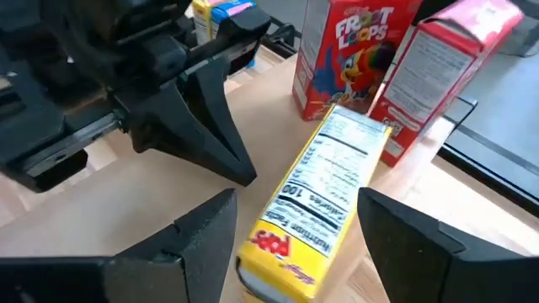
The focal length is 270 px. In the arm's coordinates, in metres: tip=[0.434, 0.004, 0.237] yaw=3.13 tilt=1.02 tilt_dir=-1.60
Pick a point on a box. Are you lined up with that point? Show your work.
Box: pixel (289, 249)
Going straight down, the gripper lands at: (296, 219)
Gap right in the image ~ -0.004 m
Gap up in the image ~ -0.013 m
Image right, in the arm's axes = (cos(yaw), sin(yaw)) = (cos(3.13), sin(3.13)) = (-1.000, 0.012)
Image up, in the arm's axes = (-sin(yaw), cos(yaw)) = (-0.012, -1.000)
Move = gap right * image right + gap up * image up = -0.004 * (-1.000, 0.012) + (-0.013) * (-0.012, -1.000) = (0.004, 0.013) m
Target = tip + move = (0.434, 0.004) + (0.004, 0.013) = (0.438, 0.017) m
Length of the move = sqrt(0.004**2 + 0.013**2) = 0.014 m
Lined up (within 0.02 m)? 0.014 < 0.02, so yes
